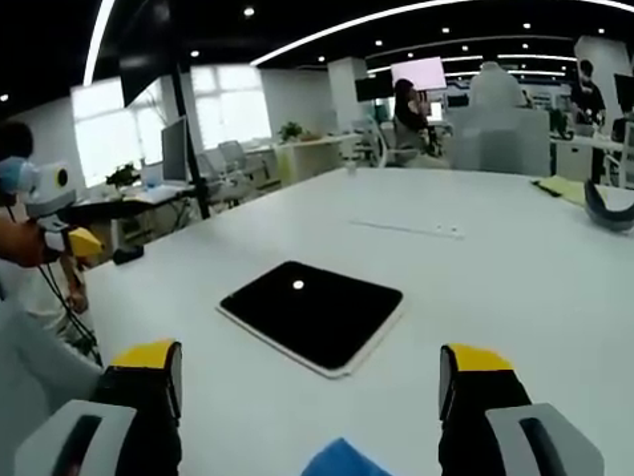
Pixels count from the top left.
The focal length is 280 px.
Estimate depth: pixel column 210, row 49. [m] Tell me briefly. About 3.98 metres from the camera.
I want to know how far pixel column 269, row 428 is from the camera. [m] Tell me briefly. 0.21 metres from the camera.
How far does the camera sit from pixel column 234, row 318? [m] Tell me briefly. That's 0.37 metres.
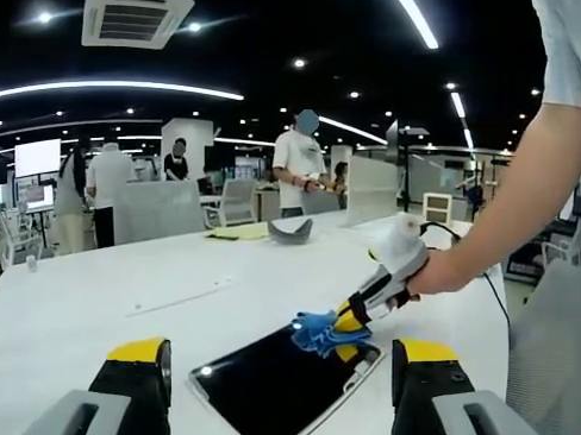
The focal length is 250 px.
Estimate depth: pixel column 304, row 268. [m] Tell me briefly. About 0.69 metres from the camera.
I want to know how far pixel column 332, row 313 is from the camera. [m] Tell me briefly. 0.38 metres from the camera.
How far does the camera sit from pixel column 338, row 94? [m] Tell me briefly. That's 4.46 metres.
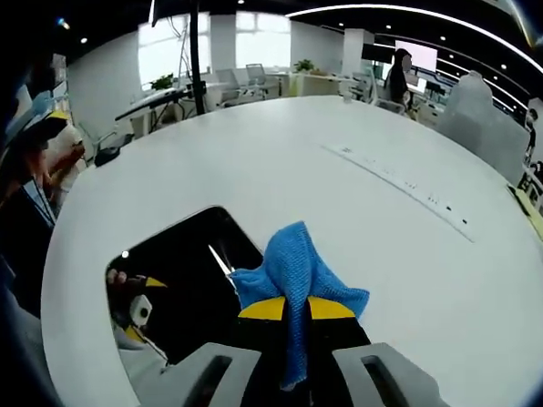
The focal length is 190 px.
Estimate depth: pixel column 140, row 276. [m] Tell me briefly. About 0.14 metres from the camera.
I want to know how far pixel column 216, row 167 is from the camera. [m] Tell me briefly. 0.28 metres from the camera.
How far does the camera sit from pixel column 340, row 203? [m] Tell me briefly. That's 0.21 metres.
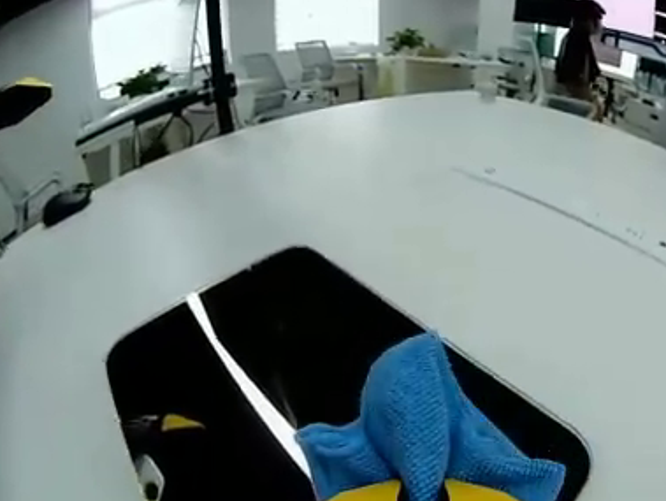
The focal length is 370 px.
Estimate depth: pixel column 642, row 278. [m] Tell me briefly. About 0.20 metres from the camera.
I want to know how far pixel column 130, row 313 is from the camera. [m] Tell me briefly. 0.24 metres from the camera.
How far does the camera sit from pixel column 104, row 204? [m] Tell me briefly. That's 0.47 metres.
